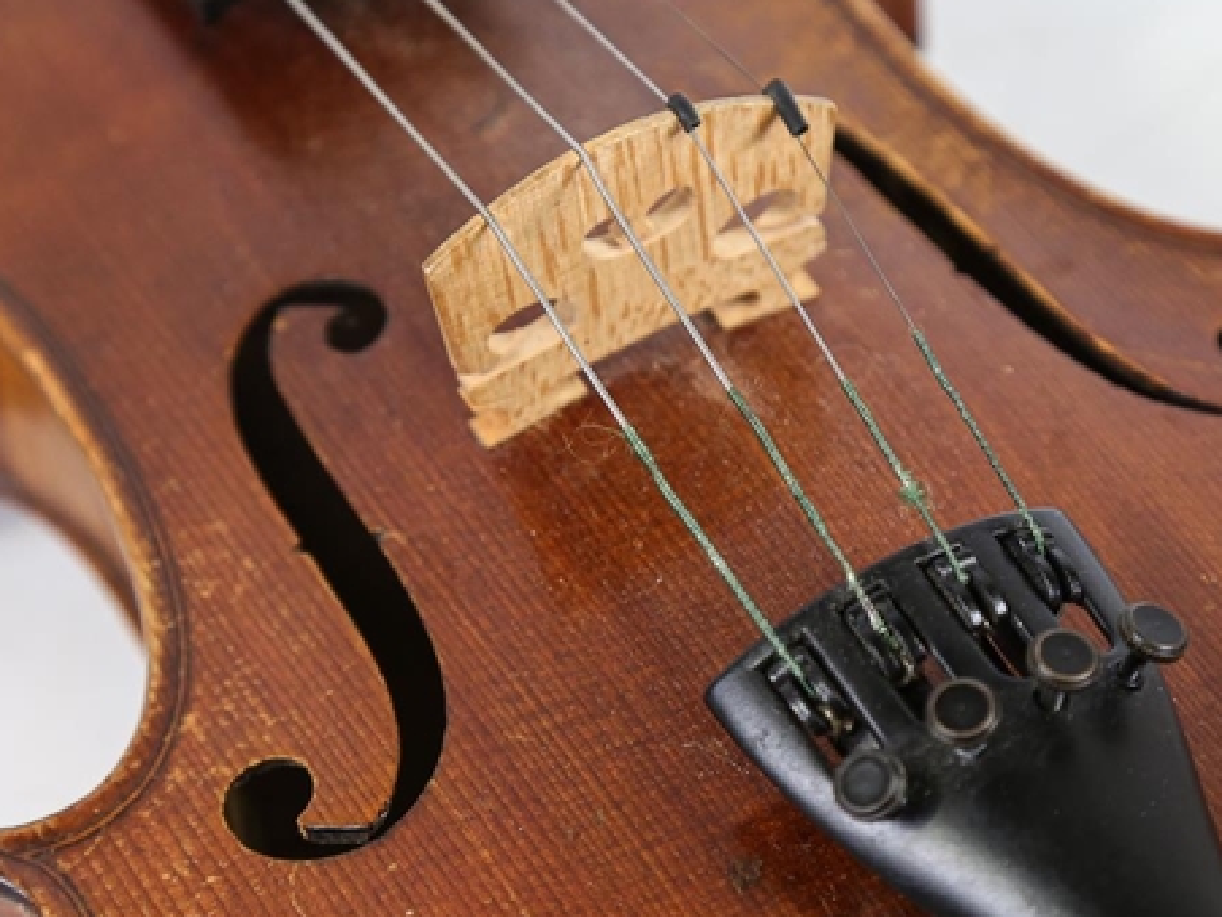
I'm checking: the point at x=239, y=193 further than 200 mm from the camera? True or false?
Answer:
true
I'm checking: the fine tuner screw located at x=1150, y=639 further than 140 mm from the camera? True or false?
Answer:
true
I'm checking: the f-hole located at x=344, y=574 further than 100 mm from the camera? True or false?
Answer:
true
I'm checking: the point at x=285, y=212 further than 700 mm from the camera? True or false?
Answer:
false
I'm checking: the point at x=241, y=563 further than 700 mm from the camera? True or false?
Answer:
false
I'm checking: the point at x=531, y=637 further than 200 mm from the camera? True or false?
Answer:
true
